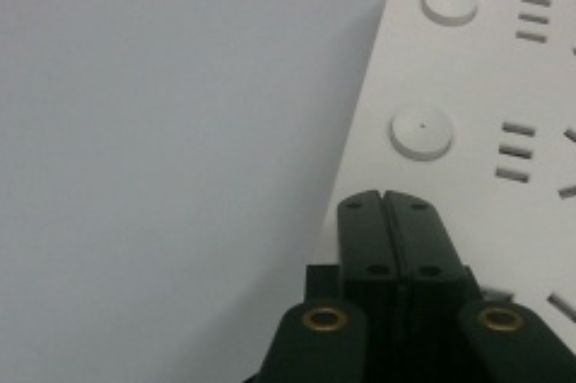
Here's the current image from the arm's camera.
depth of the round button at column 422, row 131 Roughly 127 mm.
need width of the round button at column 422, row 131 Roughly 15 mm.
